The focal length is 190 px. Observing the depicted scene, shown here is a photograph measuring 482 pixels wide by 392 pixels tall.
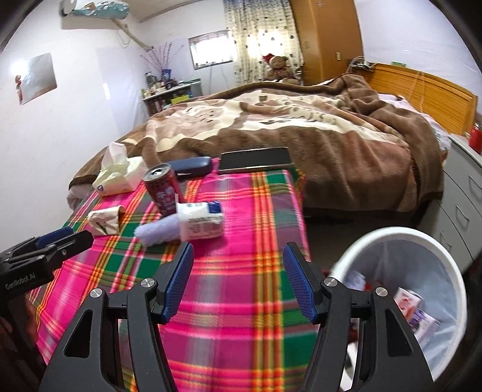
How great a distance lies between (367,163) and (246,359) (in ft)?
2.018

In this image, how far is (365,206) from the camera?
1.716ft

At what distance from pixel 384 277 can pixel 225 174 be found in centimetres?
35.8

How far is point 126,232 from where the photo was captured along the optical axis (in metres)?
0.292

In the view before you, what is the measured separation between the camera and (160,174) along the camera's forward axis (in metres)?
0.256

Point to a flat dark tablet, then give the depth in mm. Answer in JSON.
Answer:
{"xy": [255, 159], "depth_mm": 384}

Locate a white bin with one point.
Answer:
[406,237]

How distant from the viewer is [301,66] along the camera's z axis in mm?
1829

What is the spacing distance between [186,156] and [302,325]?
54.4cm

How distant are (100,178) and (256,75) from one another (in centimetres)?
239.6

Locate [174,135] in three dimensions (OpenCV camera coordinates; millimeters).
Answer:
(-299, -316, 822)

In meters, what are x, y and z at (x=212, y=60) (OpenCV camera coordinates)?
(-0.336, -1.918, 2.003)

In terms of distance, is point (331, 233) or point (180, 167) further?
point (331, 233)

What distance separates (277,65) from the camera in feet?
6.156

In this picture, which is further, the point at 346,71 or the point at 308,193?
the point at 346,71

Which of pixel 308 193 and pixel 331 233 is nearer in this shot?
pixel 308 193

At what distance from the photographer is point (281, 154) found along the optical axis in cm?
38.3

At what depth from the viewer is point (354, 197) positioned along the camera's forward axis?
0.512 m

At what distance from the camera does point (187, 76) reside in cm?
213.0
